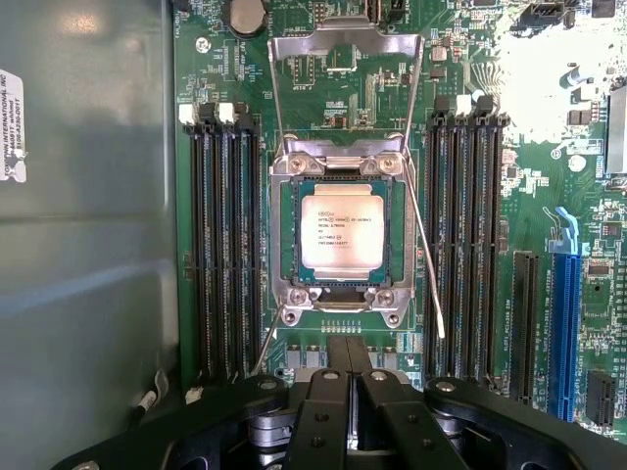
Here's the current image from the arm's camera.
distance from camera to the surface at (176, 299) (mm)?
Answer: 216
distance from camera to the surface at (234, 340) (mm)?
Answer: 213
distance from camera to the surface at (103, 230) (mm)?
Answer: 150
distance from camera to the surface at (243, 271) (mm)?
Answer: 210
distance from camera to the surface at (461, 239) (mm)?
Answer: 199
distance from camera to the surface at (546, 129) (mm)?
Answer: 196
